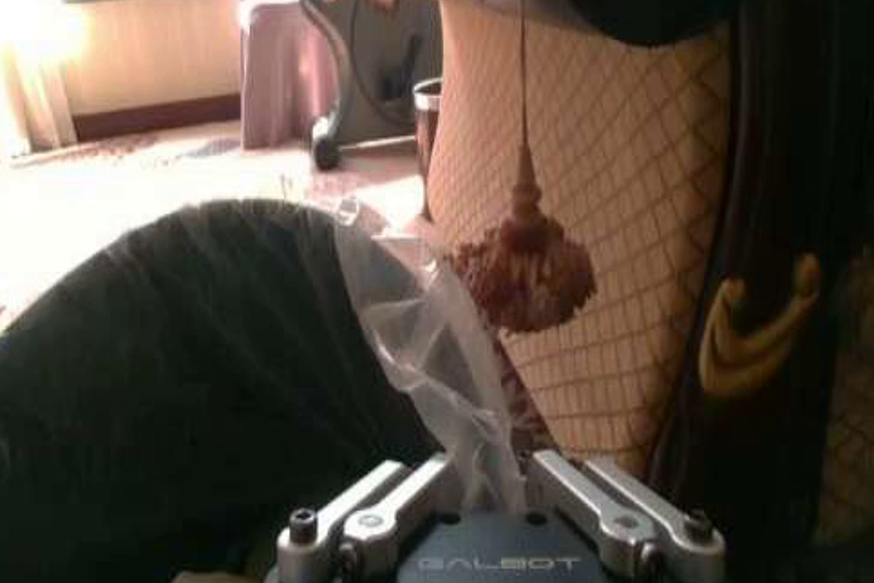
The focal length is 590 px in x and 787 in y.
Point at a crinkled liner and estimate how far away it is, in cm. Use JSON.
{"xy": [426, 334], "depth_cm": 20.6}
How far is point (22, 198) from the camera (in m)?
2.024
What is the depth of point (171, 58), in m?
2.691
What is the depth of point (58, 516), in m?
0.191
